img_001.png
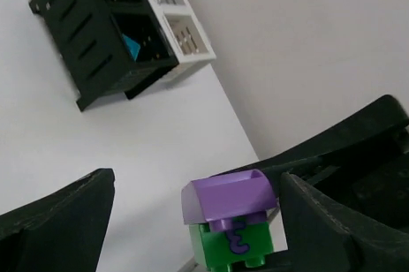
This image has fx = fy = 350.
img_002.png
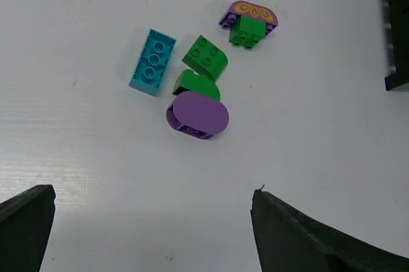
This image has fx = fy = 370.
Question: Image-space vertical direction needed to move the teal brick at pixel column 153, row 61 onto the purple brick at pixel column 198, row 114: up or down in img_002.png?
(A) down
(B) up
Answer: A

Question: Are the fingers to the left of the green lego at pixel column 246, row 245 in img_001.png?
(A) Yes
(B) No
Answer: A

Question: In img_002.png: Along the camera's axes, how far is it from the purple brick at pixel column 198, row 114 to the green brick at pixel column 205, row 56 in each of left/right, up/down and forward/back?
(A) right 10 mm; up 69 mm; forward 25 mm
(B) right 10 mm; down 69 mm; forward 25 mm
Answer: A

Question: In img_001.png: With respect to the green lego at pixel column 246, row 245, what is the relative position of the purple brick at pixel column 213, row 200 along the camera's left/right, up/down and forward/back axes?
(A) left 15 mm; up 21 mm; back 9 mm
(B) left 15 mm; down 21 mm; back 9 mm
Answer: A

